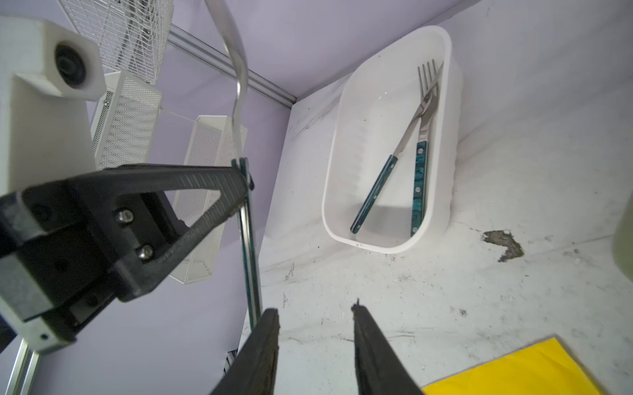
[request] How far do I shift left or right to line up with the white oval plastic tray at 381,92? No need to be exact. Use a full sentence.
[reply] The side-to-side move that centers the gripper on the white oval plastic tray at 381,92 is 4 in right.
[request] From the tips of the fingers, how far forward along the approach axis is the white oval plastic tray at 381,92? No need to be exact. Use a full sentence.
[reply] Ignoring sideways offset, the white oval plastic tray at 381,92 is ahead of the fingertips along the gripper's axis by 13 in.
